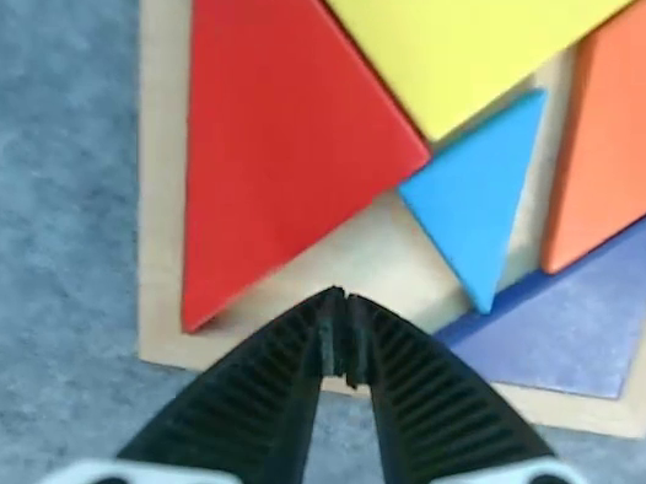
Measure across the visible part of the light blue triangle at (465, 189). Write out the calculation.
True span ≈ 2.2 cm
Opposite edges: (413, 176), (517, 202)
Apparent span = sqrt((517 - 413)^2 + (202 - 176)^2) = 107 px
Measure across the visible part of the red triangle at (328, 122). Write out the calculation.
True span ≈ 4.4 cm
Opposite edges: (189, 117), (410, 125)
Apparent span = sqrt((410 - 189)^2 + (125 - 117)^2) = 221 px
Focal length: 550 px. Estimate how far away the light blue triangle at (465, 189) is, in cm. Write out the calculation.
Distance from the camera = focal length * true span / apparent span = 550 * 2.2 / 107 = 11.3 cm
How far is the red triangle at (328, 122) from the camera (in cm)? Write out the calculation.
Distance from the camera = focal length * true span / apparent span = 550 * 4.4 / 221 = 11.0 cm
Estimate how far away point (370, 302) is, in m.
0.11
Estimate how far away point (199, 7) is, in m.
0.10
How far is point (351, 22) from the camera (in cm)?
10.3
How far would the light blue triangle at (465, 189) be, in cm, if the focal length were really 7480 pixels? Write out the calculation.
Distance from the camera = focal length * true span / apparent span = 7480 * 2.2 / 107 = 153.8 cm
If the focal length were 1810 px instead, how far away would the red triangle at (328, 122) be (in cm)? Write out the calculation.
Distance from the camera = focal length * true span / apparent span = 1810 * 4.4 / 221 = 36.0 cm
